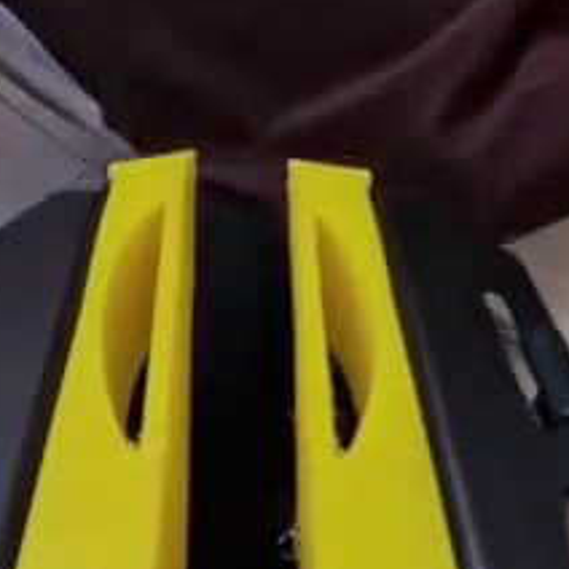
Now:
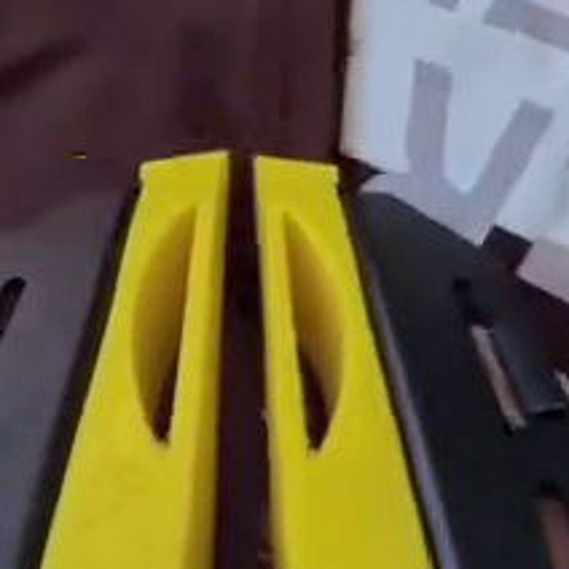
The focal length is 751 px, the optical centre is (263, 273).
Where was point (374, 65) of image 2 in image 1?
out of view
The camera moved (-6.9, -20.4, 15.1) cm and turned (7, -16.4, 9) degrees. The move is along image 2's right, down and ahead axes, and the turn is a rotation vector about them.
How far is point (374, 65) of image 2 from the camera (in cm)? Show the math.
Match in image 1: out of view, so can't triangulate
Depth by eye ≈ 15.9 cm
